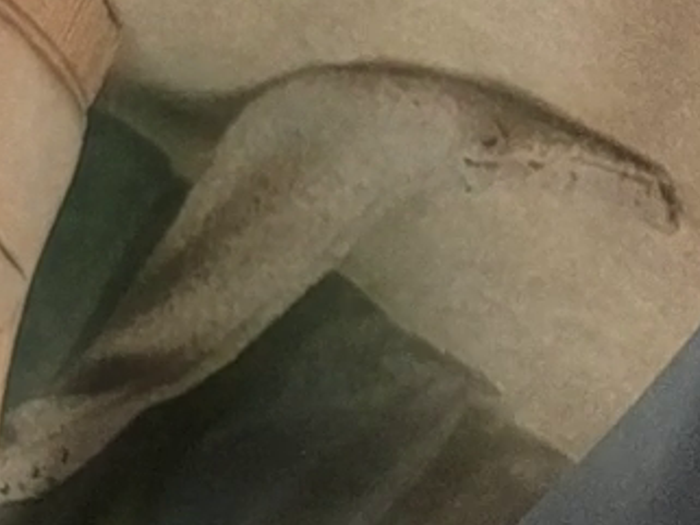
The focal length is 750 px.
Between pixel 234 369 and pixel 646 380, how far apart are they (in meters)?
0.04

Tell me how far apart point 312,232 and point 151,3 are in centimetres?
2.6

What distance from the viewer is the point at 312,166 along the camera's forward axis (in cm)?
6.1

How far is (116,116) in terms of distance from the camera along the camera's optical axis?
6.6 cm

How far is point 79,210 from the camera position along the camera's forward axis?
0.226 feet

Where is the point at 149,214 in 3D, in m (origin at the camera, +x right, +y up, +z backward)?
(-0.018, 0.004, -0.067)

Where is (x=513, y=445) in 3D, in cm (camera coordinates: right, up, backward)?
(1.4, -1.5, -5.9)

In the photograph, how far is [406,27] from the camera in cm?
5.7

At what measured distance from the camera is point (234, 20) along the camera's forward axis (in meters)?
0.06

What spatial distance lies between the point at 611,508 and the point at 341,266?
0.099ft

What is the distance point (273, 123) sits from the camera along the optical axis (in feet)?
0.20

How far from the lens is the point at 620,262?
55 mm

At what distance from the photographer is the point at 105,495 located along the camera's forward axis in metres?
0.07

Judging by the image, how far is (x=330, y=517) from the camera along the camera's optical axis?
65mm

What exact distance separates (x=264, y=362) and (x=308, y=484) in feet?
0.04

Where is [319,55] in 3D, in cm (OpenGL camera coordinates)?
(-0.2, 1.7, -5.9)

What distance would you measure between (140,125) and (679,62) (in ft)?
0.15

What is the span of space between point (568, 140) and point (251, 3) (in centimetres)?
2.8
